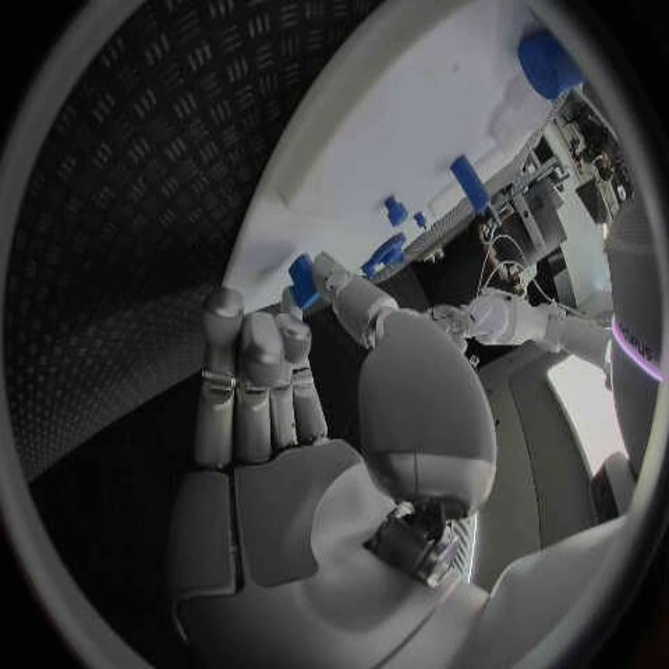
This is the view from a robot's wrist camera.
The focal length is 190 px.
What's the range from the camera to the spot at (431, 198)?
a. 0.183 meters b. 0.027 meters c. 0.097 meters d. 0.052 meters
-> a
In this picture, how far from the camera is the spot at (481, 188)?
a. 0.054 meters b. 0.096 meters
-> b
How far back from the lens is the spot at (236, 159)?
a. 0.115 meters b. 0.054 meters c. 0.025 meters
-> b
